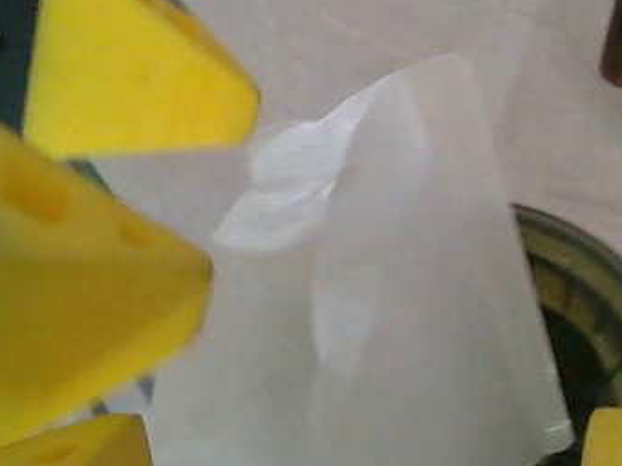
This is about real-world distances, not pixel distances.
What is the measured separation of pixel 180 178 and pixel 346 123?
0.258 m

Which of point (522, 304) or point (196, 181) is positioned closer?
point (522, 304)

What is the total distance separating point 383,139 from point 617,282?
6.3cm

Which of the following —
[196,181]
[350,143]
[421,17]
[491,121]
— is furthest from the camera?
[196,181]

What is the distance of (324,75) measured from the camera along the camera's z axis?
1.280 feet

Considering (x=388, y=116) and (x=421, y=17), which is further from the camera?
(x=421, y=17)

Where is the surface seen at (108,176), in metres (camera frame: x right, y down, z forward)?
(-0.119, -0.034, 0.430)

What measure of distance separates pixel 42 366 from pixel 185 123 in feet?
0.335

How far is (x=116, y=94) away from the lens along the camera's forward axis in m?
0.177

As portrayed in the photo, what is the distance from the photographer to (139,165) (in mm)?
422

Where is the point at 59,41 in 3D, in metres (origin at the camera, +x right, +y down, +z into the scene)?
(-0.060, -0.046, 0.172)

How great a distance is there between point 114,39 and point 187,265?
0.305ft

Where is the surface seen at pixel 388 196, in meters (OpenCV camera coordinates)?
(0.018, -0.008, 0.163)

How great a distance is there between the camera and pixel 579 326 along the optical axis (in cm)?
17.9

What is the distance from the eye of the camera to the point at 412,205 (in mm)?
164

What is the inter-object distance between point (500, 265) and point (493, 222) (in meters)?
0.010

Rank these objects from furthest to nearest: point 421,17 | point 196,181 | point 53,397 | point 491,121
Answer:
point 196,181 → point 421,17 → point 491,121 → point 53,397

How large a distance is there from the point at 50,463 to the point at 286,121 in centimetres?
32.4

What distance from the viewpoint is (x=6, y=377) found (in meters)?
0.085

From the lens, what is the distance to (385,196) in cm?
16.3

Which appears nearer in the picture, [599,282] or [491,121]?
[599,282]

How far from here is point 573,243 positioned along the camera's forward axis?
169mm

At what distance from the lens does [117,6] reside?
0.167 m
